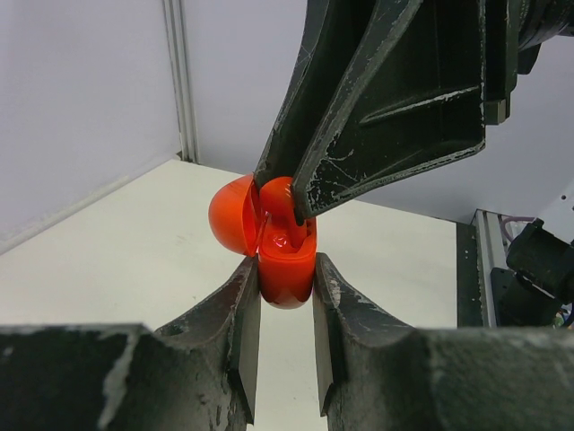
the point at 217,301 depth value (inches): 3.7
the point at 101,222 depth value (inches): 25.6
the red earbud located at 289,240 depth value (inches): 4.8
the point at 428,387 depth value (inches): 1.4
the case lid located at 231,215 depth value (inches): 4.6
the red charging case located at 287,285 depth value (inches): 4.6
